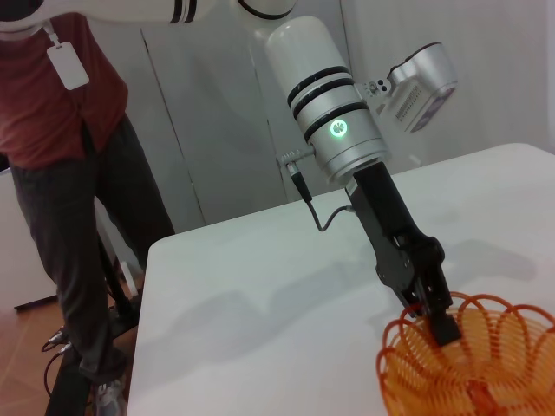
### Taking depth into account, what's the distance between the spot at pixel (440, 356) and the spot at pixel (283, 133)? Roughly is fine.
~169 centimetres

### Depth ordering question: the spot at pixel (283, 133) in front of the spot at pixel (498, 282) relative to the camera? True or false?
false

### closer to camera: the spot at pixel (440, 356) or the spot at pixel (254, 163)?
the spot at pixel (440, 356)

